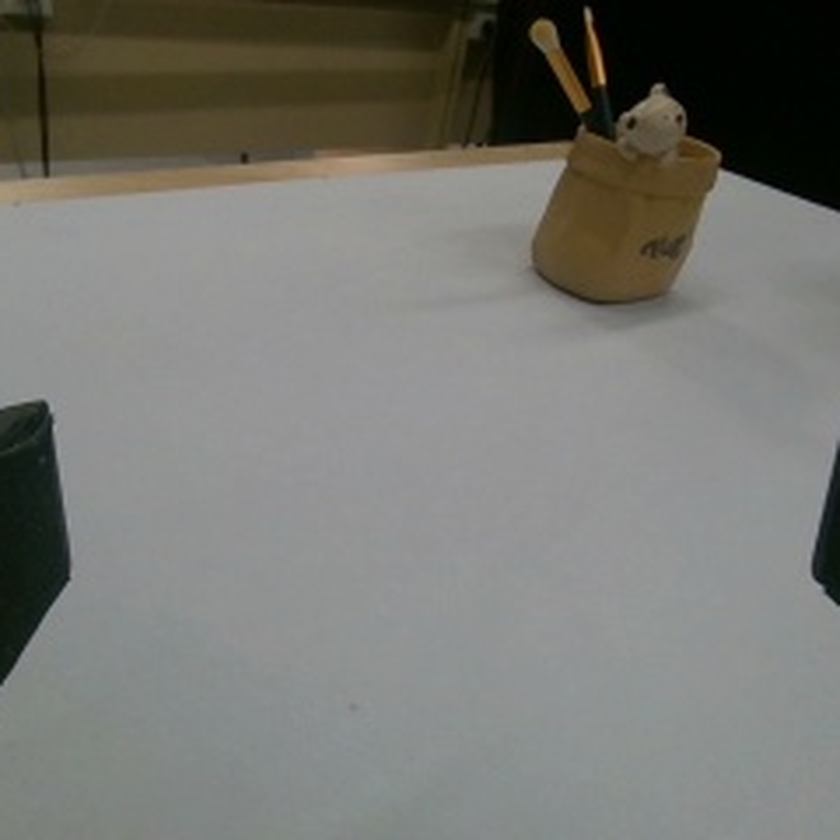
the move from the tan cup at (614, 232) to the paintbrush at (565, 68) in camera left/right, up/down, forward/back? left by 2.7 cm, up by 7.8 cm, back by 1.1 cm
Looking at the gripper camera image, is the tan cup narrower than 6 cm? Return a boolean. false
